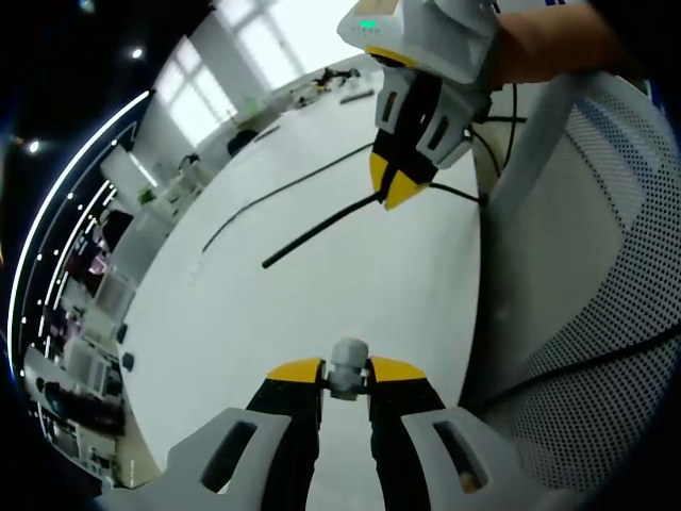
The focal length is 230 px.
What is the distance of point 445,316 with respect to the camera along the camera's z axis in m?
0.209

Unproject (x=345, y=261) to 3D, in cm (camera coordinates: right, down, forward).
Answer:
(0.1, 0.5, 30.8)

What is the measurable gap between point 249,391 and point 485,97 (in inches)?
14.76

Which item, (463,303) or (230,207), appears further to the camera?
(230,207)

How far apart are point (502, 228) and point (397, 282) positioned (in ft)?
0.481

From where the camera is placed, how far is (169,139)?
289.9 centimetres

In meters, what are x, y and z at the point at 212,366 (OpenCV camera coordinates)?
(-0.215, 0.178, 0.290)

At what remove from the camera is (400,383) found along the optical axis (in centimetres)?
7.9

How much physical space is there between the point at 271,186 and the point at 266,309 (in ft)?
1.230

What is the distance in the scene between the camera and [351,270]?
0.966 feet

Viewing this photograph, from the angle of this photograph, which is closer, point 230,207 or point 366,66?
point 230,207

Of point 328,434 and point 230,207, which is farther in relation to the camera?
point 230,207

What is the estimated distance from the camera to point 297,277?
1.074ft

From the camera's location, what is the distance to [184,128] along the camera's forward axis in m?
2.657

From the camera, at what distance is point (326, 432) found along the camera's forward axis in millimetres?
182

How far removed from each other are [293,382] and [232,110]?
11.153 feet

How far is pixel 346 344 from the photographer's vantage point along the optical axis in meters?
0.110

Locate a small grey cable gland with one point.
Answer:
(347,367)
